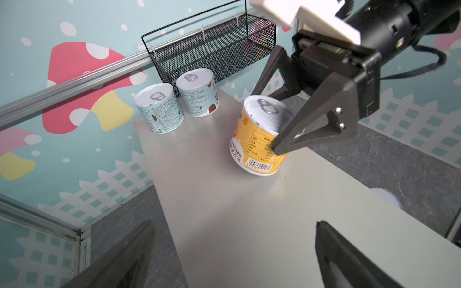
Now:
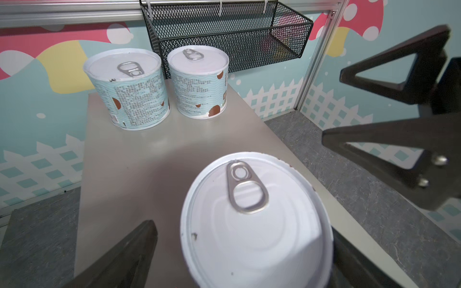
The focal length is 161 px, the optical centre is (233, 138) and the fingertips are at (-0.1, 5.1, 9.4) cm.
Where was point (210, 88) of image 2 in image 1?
[205, 94]
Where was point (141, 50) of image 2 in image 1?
[159, 84]
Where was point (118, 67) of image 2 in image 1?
[150, 97]
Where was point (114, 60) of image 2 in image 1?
[147, 94]
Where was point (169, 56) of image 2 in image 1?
[176, 82]
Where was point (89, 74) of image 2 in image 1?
[137, 105]
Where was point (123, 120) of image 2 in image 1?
[158, 128]
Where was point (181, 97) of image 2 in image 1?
[189, 105]
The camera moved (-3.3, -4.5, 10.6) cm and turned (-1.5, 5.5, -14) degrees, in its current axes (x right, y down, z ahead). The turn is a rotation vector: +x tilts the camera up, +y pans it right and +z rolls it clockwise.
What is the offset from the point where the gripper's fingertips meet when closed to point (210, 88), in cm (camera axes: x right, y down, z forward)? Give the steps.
In image 1: (205, 94)
Lens distortion: small
Corrected for the turn = (205, 94) rotated by (1.5, -5.5, 14) degrees = (201, 81)
Shift in x = 201 - 210 = -9 px, too small to triangulate
Depth by eye ≈ 19.5 cm
Right of the camera ≈ -2.8 cm
Down from the camera ≈ -5.7 cm
From the fingertips = (right, down, depth) - fingertips = (-2.8, -5.7, 19.5) - (-0.1, 5.1, 9.4) = (-2.7, -10.8, 10.1) cm
Between the fingers? no
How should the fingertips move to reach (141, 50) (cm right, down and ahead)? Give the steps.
In image 1: (159, 84)
Lens distortion: small
Corrected for the turn = (159, 84) rotated by (1.5, -5.5, 14) degrees = (156, 57)
Shift in x = 156 - 141 = 15 px
Pixels from centre = 156 - 233 = -77 px
Depth = (focal length · move right - pixels from centre · move ahead) / shift = (161 · (-3.3) - (-77) · 10.6) / 15 = (-531.3 - (-816.2)) / 15 = 284.9 / 15 = 19.0 cm
Right of the camera ≈ -10.9 cm
Down from the camera ≈ -9.8 cm
From the fingertips = (right, down, depth) - fingertips = (-10.9, -9.8, 19.0) - (-0.1, 5.1, 9.4) = (-10.8, -14.9, 9.6) cm
Between the fingers? no
